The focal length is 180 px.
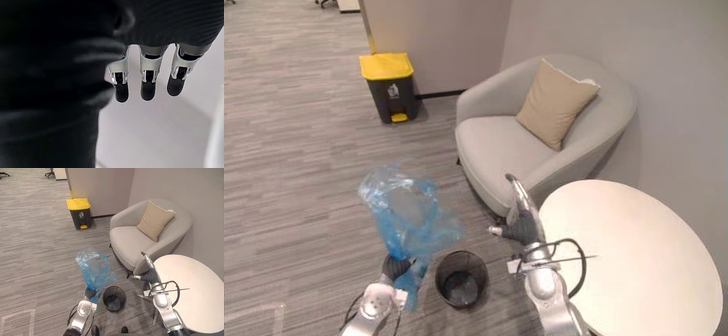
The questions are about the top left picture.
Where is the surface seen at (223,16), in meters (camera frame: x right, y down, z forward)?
(0.044, -0.027, 0.070)

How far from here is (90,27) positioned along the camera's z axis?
56 mm

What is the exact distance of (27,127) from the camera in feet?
0.17

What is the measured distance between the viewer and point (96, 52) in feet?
0.20

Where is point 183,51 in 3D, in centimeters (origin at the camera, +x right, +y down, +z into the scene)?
(4.8, -2.2, 12.0)

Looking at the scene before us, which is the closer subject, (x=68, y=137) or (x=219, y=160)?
(x=68, y=137)

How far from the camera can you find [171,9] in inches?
2.67

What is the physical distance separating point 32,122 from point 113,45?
35 mm

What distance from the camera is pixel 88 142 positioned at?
2.57 inches

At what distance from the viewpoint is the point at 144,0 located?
6.4cm

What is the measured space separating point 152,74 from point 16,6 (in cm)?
12.3

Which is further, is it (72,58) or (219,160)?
(219,160)

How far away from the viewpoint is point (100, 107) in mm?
67

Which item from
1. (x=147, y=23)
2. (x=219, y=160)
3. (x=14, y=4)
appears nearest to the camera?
(x=14, y=4)

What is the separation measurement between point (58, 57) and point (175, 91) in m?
0.14

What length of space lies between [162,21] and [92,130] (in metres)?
0.05

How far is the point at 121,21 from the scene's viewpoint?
63 millimetres

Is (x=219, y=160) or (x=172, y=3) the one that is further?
(x=219, y=160)

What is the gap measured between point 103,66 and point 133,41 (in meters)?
0.03

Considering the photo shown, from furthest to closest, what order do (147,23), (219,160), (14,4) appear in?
(219,160) > (147,23) > (14,4)

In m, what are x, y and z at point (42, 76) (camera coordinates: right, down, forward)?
(-0.019, -0.002, 0.053)

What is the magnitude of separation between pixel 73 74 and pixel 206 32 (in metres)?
0.06

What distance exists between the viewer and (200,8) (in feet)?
0.22
